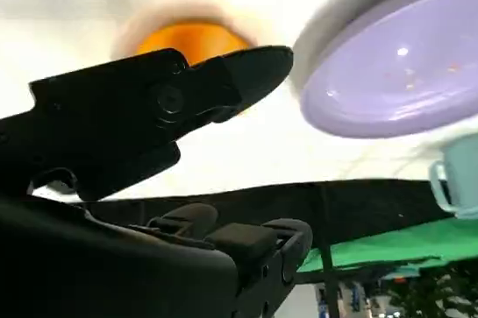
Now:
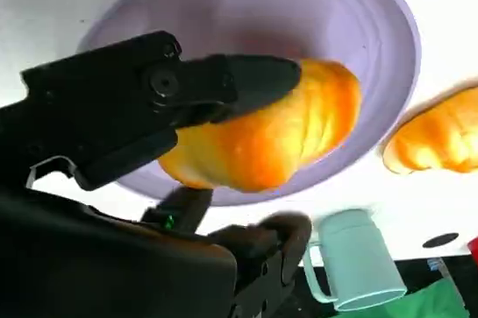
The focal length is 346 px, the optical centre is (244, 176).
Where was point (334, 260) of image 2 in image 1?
[459, 176]
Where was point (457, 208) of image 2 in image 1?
out of view
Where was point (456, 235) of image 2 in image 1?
out of view
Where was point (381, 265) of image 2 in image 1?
out of view
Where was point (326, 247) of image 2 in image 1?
[452, 166]
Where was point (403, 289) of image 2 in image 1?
out of view
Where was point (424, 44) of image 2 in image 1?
out of view
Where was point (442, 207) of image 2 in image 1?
out of view
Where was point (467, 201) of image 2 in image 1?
out of view
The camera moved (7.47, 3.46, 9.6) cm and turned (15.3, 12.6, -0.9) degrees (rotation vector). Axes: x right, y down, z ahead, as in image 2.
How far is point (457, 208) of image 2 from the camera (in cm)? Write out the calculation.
Same point in image 1: out of view, so can't triangulate
Depth ≈ 44.2 cm
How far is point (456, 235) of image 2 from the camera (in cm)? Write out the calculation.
Same point in image 1: out of view, so can't triangulate
Depth ≈ 53.8 cm
